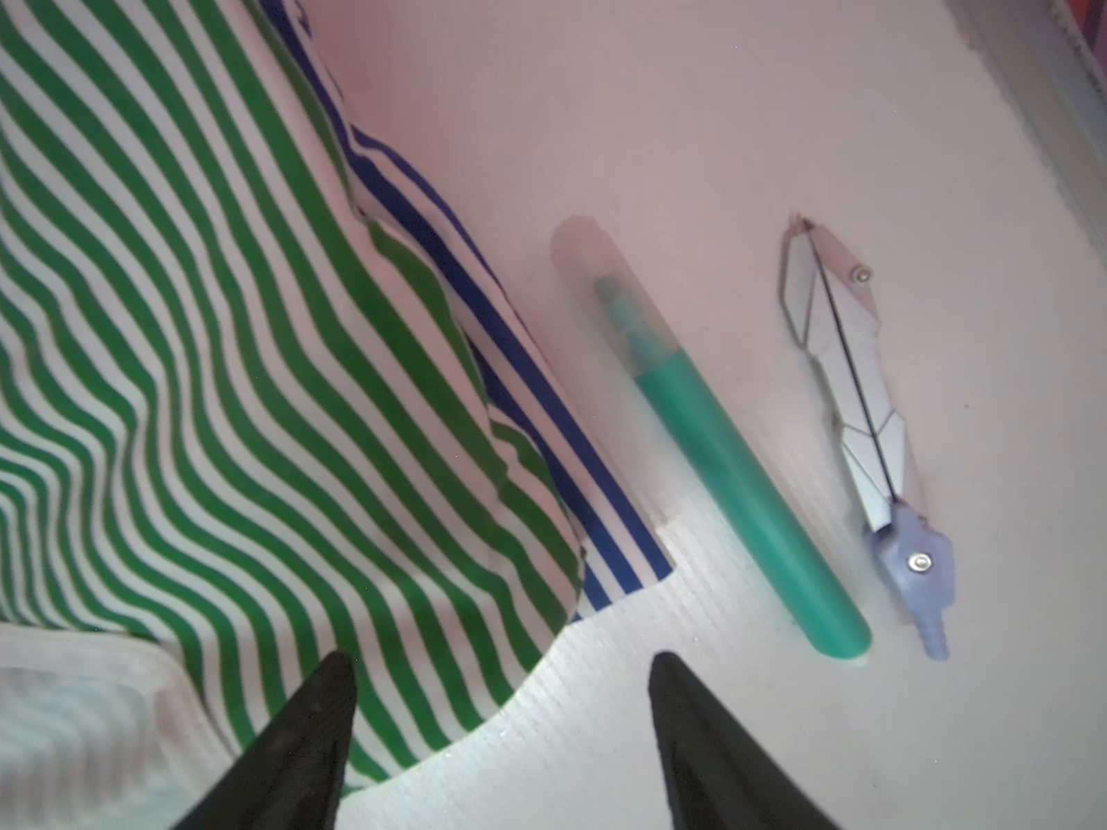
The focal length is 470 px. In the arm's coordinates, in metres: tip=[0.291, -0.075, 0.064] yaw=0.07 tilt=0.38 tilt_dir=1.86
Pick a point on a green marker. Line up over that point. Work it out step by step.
Green marker: pixel (718, 445)
Spot straight below the gripper: (509, 630)
Gap right in the picture ≈ 0.054 m
Gap up in the picture ≈ 0.040 m
Picture right, in the arm's axes = (cos(yaw), sin(yaw)) = (cos(0.07), sin(0.07)) = (0.998, 0.070)
Picture up, in the arm's axes = (-sin(yaw), cos(yaw)) = (-0.070, 0.998)
Move = gap right * picture right + gap up * picture up = 0.054 * (0.998, 0.070) + 0.040 * (-0.070, 0.998) = (0.051, 0.044) m
New position = tip + move = (0.291, -0.075) + (0.051, 0.044) = (0.342, -0.031) m
Length of the move = sqrt(0.051^2 + 0.044^2) = 0.067 m
Lined up already (within 0.02 m)? 0.067 >= 0.02, so no
